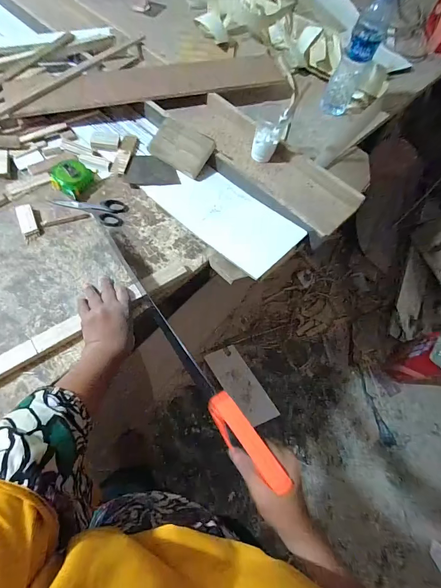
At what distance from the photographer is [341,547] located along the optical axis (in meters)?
1.08

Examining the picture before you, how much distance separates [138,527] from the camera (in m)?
0.32

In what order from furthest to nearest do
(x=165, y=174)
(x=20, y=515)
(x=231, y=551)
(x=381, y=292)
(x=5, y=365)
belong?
1. (x=381, y=292)
2. (x=165, y=174)
3. (x=5, y=365)
4. (x=231, y=551)
5. (x=20, y=515)

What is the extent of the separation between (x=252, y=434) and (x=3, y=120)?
0.77 metres

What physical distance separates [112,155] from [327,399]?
1220 millimetres

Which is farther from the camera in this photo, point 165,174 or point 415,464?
point 415,464

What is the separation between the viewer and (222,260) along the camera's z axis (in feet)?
1.93

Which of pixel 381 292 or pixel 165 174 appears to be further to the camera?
pixel 381 292

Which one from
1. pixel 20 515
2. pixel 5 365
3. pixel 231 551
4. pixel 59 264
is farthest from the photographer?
pixel 59 264

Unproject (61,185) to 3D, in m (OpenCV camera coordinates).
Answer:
(-0.311, -0.206, 0.590)

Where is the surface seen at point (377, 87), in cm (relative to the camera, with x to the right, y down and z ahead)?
(37.7, -50.0, 85.9)

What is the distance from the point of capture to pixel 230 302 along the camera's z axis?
145.1 cm

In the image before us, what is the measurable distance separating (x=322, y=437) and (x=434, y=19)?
1469 mm

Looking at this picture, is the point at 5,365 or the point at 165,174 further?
the point at 165,174

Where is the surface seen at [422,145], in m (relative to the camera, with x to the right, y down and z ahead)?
(0.933, -0.680, 1.634)

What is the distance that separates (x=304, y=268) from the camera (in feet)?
5.04

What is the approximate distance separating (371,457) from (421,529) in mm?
281

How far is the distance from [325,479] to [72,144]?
1.39 metres

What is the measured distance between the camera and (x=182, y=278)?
22.02 inches

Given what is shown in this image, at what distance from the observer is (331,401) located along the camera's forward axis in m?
1.34

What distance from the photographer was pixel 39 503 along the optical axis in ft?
0.73

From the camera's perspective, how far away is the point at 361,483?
119.7 centimetres

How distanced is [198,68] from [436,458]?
5.315 ft
